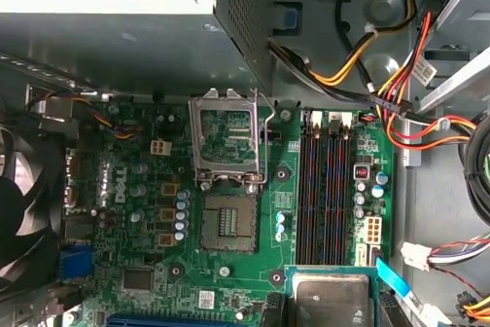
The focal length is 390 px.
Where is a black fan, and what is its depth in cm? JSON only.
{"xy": [28, 179], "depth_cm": 22.1}
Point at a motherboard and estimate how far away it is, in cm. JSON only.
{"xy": [231, 191], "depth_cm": 28.2}
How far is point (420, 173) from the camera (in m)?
0.287
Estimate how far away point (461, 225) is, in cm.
28.4
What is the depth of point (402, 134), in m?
0.267
